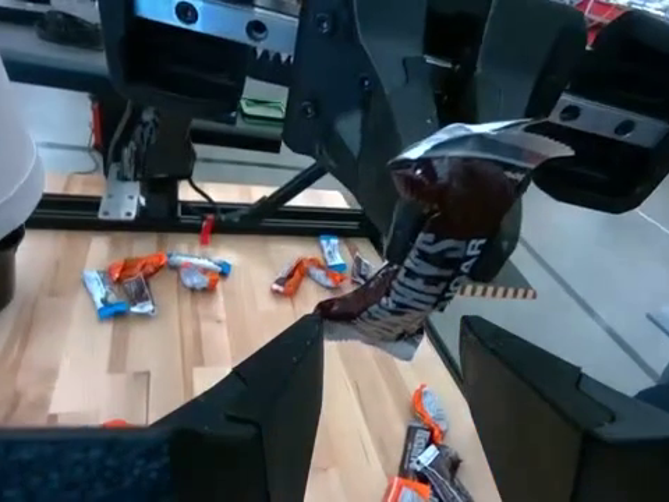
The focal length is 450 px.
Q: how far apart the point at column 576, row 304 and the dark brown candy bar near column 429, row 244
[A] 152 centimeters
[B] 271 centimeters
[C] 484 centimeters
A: [B]
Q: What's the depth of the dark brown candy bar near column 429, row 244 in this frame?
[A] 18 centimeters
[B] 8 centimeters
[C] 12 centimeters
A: [B]
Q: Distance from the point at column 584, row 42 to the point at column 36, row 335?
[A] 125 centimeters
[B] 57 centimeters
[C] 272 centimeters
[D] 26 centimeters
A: [B]
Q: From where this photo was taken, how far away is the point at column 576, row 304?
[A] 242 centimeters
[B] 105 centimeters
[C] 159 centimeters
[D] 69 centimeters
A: [A]
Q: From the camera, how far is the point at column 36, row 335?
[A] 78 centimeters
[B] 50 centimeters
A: [B]
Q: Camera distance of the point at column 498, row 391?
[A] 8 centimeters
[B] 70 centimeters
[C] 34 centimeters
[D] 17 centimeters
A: [A]
